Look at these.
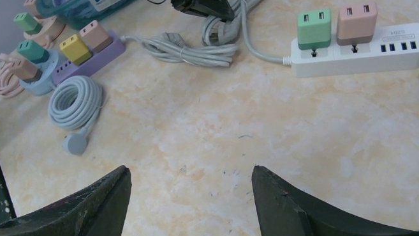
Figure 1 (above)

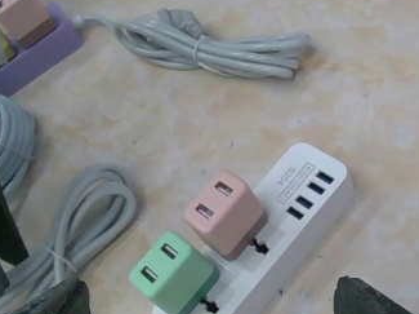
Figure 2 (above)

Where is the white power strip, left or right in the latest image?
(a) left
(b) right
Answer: (b) right
